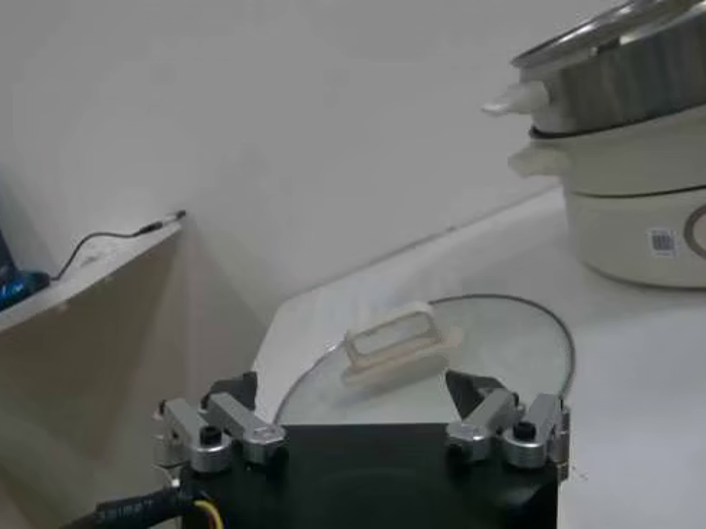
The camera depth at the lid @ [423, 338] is 42.8 centimeters.
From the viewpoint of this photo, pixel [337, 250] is 81.9 centimeters away.
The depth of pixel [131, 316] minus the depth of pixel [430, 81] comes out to 11.9 centimeters.
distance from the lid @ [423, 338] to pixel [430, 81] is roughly 46.7 centimeters
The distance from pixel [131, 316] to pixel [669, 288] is 81.4 centimeters.
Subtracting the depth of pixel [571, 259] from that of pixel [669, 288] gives -11.9 centimeters.
